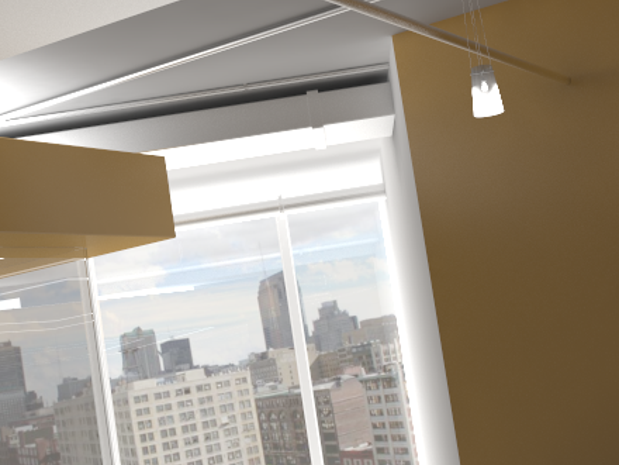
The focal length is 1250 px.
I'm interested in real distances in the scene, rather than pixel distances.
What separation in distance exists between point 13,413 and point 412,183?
11.6 feet

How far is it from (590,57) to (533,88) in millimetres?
475

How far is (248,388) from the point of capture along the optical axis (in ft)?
57.8

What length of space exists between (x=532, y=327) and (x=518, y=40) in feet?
7.02

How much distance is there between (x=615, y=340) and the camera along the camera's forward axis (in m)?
8.82

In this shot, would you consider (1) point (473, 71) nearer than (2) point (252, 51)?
Yes

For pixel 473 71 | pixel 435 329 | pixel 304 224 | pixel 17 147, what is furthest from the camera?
pixel 304 224

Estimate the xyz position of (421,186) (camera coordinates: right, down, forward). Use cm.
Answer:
(87, -36, 967)

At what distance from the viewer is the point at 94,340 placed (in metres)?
10.2

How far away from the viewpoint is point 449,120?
9.55 m

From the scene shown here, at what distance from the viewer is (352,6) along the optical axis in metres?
6.35

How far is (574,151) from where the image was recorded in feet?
29.6

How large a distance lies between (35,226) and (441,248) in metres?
3.03

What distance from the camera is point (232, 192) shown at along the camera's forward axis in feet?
53.8

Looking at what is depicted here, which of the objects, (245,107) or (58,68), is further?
(245,107)

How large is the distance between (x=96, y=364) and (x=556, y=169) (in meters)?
4.01

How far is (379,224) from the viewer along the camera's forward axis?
17784 millimetres

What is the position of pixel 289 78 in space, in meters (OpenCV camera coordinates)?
(-0.17, -1.32, 10.71)

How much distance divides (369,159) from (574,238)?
261 inches

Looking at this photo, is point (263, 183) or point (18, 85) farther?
point (263, 183)

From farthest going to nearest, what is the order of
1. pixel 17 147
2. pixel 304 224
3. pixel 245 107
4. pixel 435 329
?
pixel 304 224 → pixel 245 107 → pixel 435 329 → pixel 17 147

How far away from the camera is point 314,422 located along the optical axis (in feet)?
57.3

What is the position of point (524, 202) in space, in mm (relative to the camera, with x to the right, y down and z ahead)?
(1595, -225, 9212)
